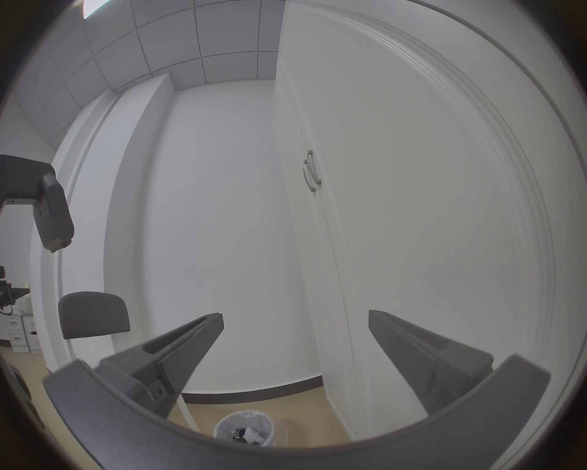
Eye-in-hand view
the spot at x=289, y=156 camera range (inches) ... 24
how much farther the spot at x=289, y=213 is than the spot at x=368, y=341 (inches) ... 30
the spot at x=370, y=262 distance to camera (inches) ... 9
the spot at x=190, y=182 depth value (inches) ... 38
